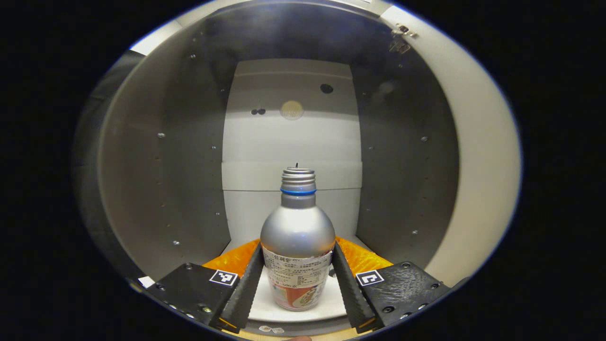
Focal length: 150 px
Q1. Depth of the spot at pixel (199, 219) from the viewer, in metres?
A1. Maybe 0.209 m.

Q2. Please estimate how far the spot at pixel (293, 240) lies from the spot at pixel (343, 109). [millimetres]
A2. Roughly 375 mm in a straight line.

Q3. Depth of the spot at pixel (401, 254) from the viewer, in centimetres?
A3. The camera is 17.0 cm from the spot at pixel (401, 254).

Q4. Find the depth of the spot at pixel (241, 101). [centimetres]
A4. Somewhere near 32.8 cm.

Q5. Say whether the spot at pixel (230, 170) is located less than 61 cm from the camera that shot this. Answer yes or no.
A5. Yes

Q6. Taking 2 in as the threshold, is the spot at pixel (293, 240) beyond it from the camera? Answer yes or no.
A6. Yes

